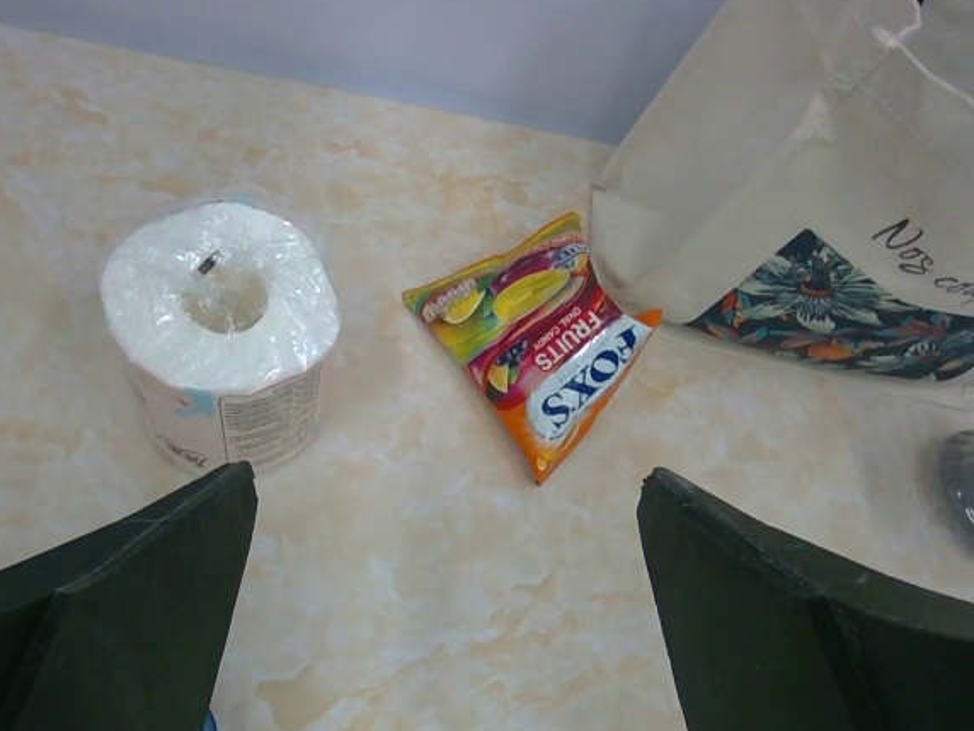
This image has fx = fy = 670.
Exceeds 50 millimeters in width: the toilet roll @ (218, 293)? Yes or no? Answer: Yes.
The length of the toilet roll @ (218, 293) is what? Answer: 141 millimeters.
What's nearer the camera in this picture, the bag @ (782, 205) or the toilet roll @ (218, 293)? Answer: The toilet roll.
